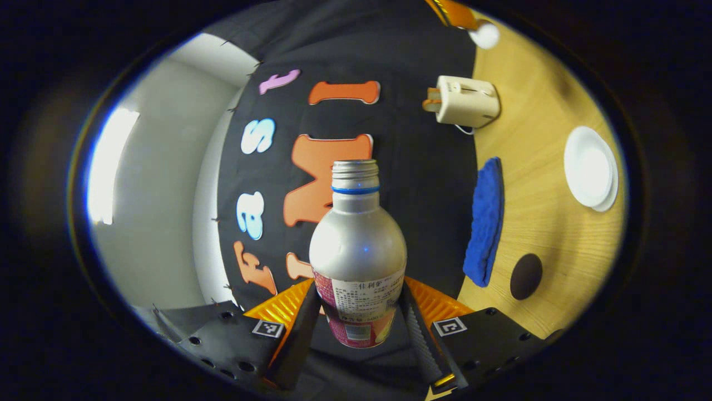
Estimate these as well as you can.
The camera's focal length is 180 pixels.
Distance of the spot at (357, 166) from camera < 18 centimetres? Yes.
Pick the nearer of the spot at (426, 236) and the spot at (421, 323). spot at (421, 323)
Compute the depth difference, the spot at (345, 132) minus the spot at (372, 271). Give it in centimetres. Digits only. 47.6
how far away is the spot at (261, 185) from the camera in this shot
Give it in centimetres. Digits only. 64.8
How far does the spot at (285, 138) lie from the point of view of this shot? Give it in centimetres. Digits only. 62.9
